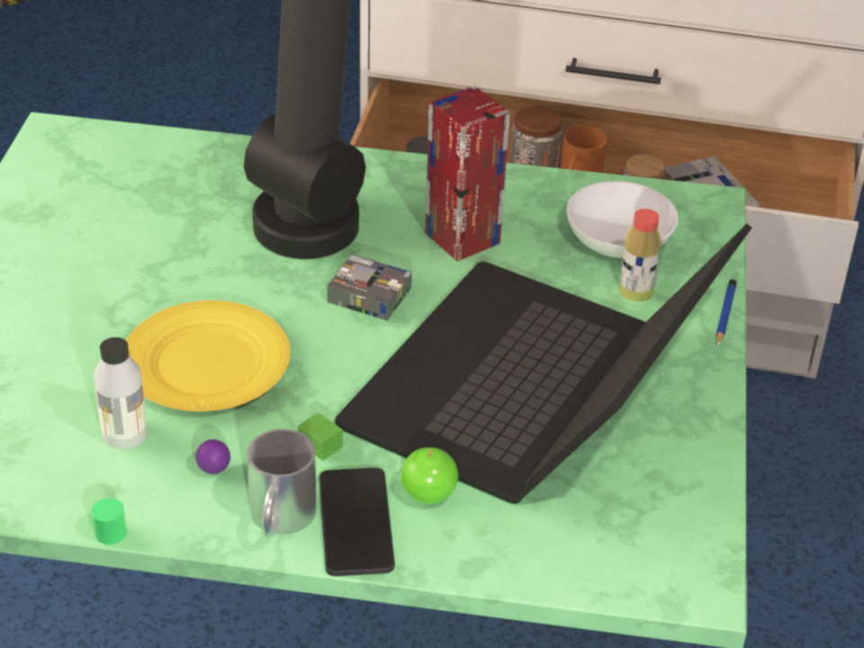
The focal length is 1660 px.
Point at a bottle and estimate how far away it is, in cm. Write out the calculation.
Position in the image: (120, 396)
Edge pixels: (97, 395), (142, 390)
Size in the image = √((142 - 97)² + (395 - 390)²) = 45 px
Real size ≈ 4.8 cm
Distance from the camera = focal length · real size / size in the image = 1660 · 4.8 / 45 = 177.1 cm
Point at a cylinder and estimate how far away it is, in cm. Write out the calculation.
Position in the image: (109, 521)
Edge pixels: (106, 499), (112, 543)
Size in the image = √((112 - 106)² + (543 - 499)²) = 44 px
Real size ≈ 4.6 cm
Distance from the camera = focal length · real size / size in the image = 1660 · 4.6 / 44 = 173.5 cm
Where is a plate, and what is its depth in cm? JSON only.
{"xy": [208, 355], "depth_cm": 193.9}
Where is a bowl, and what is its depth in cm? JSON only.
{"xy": [614, 214], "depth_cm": 216.6}
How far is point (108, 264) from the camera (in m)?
2.07
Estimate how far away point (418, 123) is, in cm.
295.9
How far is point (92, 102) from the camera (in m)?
3.64
